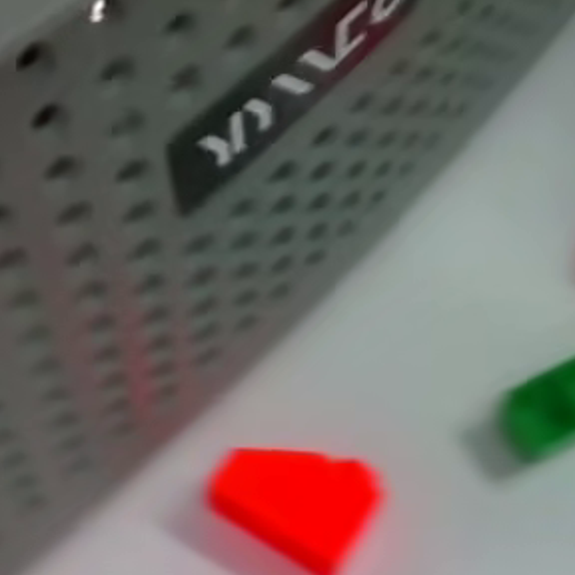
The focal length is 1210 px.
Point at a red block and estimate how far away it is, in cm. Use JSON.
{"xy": [300, 502], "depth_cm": 24.9}
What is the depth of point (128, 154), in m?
0.160
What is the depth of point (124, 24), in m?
0.140
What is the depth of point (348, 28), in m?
0.189
